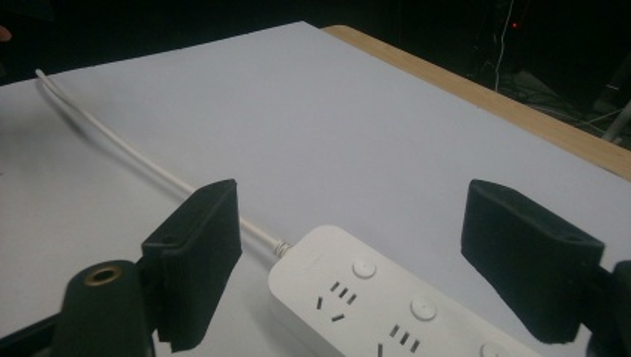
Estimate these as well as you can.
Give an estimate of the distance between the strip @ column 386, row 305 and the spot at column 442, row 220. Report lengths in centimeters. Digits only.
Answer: 12
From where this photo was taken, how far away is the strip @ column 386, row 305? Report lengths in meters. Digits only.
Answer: 0.19
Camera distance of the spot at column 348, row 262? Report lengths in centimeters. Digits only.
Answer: 21
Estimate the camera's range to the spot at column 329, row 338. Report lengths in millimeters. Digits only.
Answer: 175
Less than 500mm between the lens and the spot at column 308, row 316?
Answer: Yep.
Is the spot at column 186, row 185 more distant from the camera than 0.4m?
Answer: Nope.
